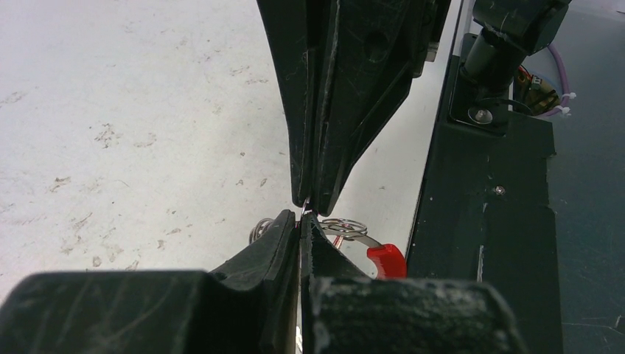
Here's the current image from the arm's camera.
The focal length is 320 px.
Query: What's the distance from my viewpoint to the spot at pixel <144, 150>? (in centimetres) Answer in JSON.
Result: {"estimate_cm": 35.1}
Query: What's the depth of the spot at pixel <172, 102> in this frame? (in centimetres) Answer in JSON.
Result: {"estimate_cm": 39.2}
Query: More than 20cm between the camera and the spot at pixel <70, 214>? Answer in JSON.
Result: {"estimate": true}
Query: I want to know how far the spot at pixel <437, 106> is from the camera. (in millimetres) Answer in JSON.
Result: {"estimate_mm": 408}
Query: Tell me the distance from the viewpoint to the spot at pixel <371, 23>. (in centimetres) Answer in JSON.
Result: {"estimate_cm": 9.7}
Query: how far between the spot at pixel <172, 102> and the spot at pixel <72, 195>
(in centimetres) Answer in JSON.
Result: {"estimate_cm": 15.0}
